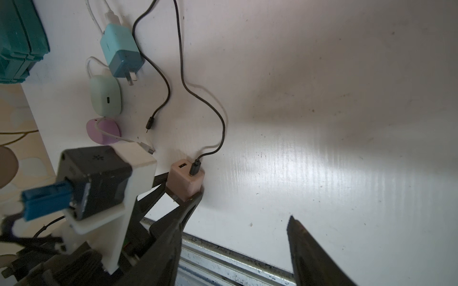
how far is the mint-green pebble-shaped case seen at (106, 99) in front of gripper along the direction its pointing
Measure in mm. Return JSON.
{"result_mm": 176}
Please estimate the fingertips' distance from the teal wall charger seen at (121, 52). Measure in mm. Return JSON.
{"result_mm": 225}
Would a move to the left bring the gripper in line with the mint-green pebble-shaped case seen at (106, 99)? Return JSON.
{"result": true}
